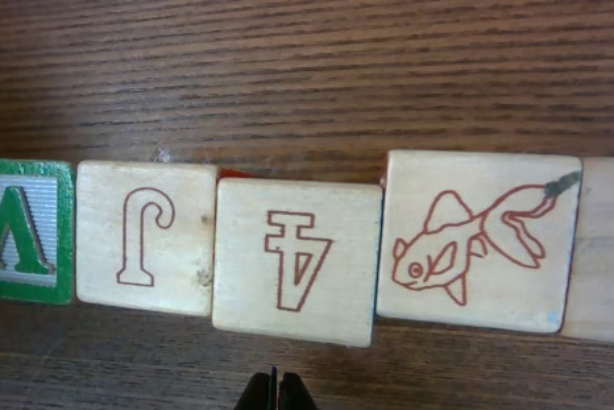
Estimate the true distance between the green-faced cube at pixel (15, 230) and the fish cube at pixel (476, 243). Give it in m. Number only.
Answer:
0.090
